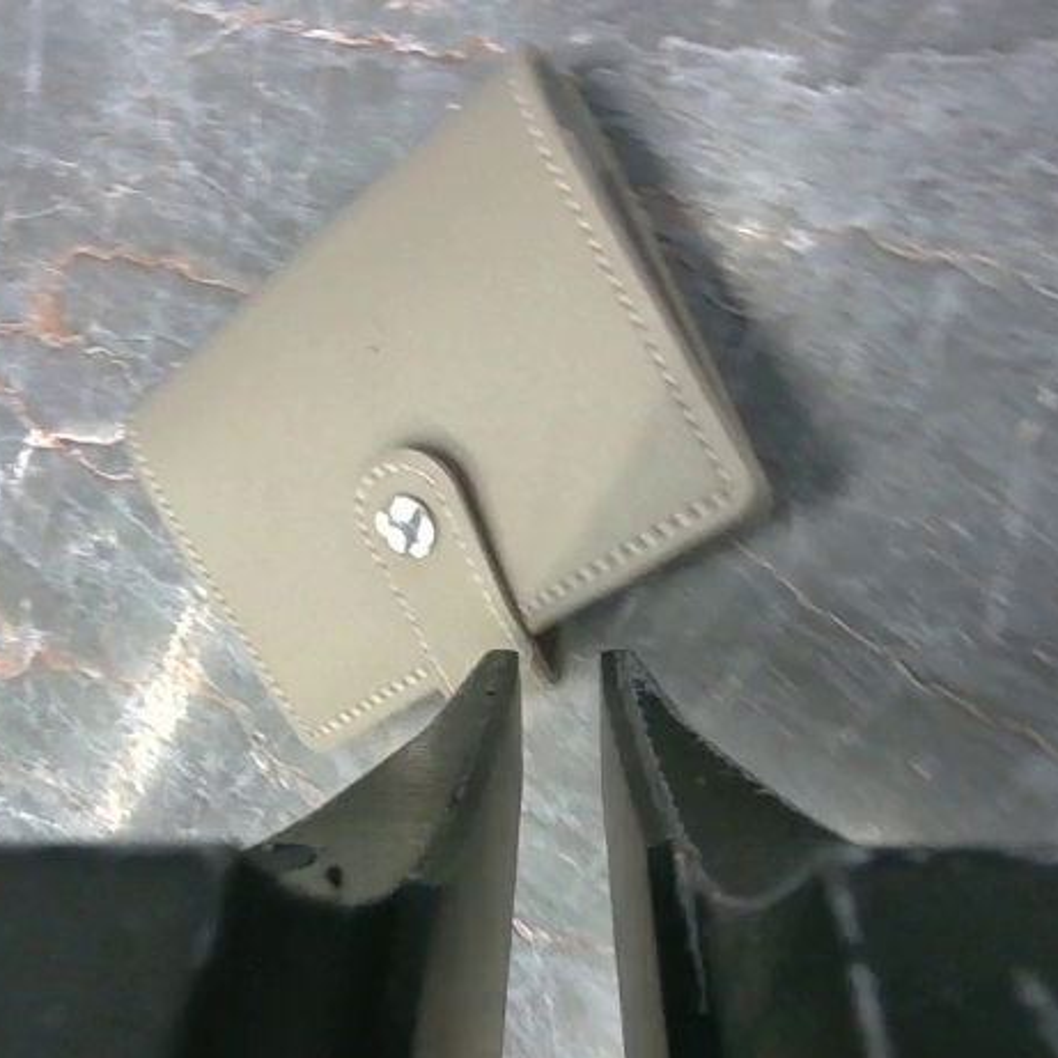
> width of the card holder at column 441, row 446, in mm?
Roughly 74 millimetres.
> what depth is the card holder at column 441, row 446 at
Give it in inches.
Looks like 6.0 inches.
